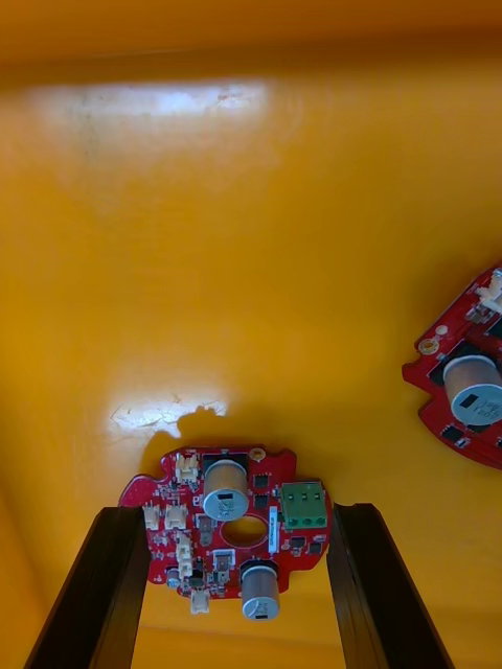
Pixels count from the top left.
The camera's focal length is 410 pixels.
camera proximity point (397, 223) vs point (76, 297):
Point (397, 223).
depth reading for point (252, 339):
5.6 in.
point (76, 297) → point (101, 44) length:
3.1 in.
